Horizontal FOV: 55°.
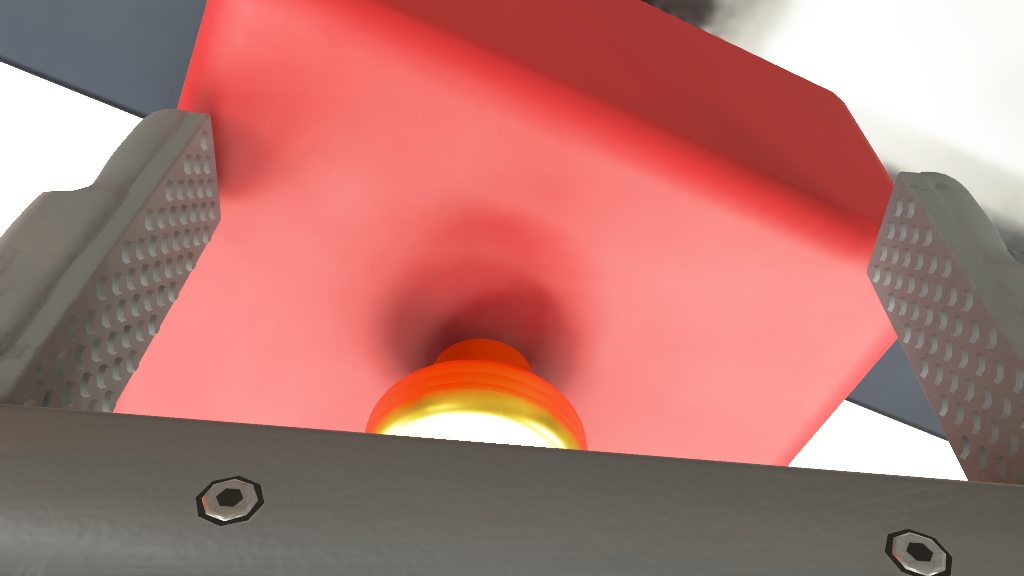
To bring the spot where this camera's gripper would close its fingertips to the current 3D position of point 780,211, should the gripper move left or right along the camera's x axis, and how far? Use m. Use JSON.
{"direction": "right", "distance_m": 0.040}

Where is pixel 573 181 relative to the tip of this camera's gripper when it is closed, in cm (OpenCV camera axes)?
(0.4, -0.3, 0.4)

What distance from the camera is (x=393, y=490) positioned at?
7.3 cm

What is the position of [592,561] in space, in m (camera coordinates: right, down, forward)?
(0.006, 0.019, 0.069)

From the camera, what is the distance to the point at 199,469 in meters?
0.074

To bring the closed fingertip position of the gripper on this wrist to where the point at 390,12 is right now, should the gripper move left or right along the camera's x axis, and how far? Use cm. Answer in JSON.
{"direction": "left", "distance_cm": 2.6}

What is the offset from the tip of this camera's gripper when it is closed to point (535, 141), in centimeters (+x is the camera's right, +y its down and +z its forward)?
(-0.2, -0.9, 0.0)

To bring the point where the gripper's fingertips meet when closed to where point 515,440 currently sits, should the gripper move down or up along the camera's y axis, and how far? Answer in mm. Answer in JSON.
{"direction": "down", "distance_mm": 40}

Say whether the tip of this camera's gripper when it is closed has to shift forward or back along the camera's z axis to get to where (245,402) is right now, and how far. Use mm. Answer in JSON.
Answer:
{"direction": "forward", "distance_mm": 35}

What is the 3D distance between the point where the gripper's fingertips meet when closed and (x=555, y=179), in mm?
5

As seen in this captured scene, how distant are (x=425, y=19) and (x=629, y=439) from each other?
93 mm

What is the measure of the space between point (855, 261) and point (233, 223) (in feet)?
0.364

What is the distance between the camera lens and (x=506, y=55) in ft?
0.534

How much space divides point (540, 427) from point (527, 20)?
75mm

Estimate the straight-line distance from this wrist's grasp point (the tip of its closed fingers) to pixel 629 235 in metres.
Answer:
0.019

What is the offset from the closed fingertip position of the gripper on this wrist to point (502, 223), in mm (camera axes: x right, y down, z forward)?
(-8, 4, 9)

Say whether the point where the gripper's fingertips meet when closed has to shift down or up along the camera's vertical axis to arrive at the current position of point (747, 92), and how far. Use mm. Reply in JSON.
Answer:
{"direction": "up", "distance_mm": 26}

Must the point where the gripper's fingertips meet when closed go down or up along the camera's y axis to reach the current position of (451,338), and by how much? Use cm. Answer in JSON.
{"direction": "down", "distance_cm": 2.5}

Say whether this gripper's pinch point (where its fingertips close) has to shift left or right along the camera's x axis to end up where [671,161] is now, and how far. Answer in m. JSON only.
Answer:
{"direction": "right", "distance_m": 0.021}

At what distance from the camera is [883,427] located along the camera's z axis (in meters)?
0.361
